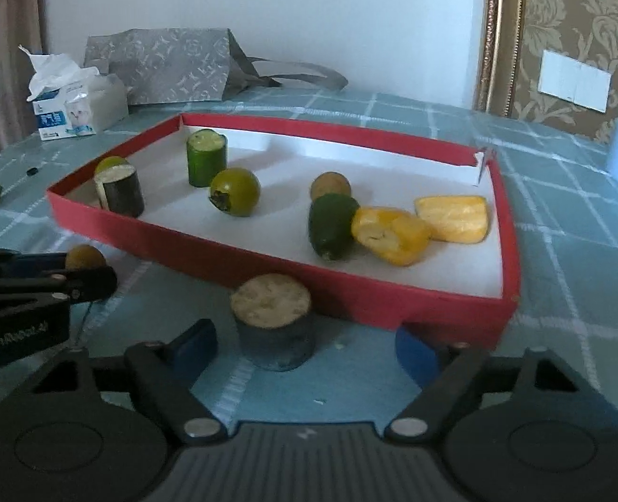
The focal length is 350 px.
> What's the camera's distance to the dark stub located at (273,324)?
Options: 5.3 inches | 3.5 inches
5.3 inches
> Point (524,202): more than 5 inches from the lens or not?
Options: No | Yes
Yes
> please estimate depth for point (88,200)
Options: 2.3 inches | 10.1 inches | 4.9 inches
10.1 inches
